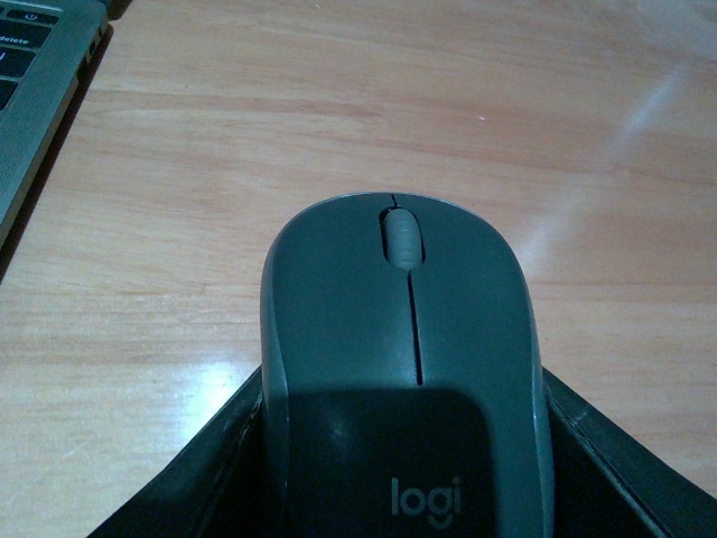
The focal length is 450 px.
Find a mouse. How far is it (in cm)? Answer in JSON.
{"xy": [404, 409], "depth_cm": 7.3}
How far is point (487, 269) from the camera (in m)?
0.093
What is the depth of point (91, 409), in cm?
10.6
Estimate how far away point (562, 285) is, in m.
0.168
